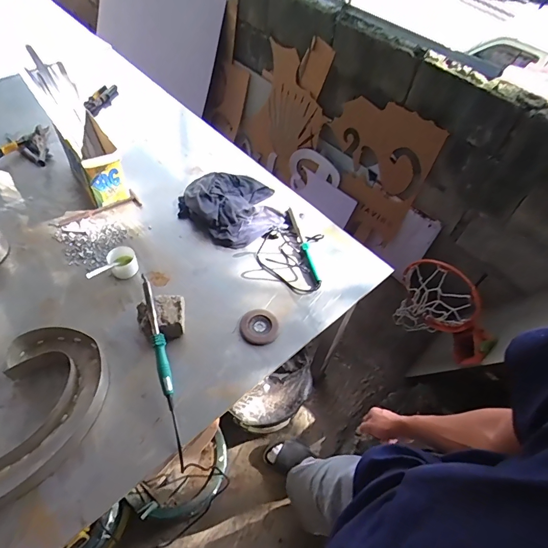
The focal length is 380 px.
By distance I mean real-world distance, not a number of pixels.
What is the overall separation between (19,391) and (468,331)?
1.39m

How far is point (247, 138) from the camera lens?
227.0 centimetres

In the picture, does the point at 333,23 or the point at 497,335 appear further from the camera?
the point at 333,23

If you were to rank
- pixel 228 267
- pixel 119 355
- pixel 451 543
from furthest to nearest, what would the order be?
pixel 228 267 > pixel 119 355 > pixel 451 543

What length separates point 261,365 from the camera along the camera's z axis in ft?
2.80

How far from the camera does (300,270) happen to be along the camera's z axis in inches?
39.65

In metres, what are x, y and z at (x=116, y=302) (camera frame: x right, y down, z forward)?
(-0.381, 0.070, 0.914)

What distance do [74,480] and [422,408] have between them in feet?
4.16

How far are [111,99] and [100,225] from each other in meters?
0.73

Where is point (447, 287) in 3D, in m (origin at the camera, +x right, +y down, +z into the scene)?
(0.633, 0.047, 1.376)

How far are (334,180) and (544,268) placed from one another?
1.00 metres

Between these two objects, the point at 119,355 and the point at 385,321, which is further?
the point at 385,321

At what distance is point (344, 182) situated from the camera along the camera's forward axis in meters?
1.93

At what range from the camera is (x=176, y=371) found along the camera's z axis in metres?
0.83

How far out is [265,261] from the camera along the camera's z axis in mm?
1023

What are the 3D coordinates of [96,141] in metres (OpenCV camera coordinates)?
(-0.524, -0.392, 1.117)

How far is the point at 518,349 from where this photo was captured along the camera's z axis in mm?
419

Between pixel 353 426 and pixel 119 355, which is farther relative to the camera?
pixel 353 426

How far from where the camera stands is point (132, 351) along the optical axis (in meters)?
0.84

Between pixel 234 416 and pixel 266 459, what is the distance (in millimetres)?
279

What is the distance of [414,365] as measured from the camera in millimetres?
1793

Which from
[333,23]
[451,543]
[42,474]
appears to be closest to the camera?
[451,543]

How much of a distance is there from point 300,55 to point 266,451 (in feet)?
5.77
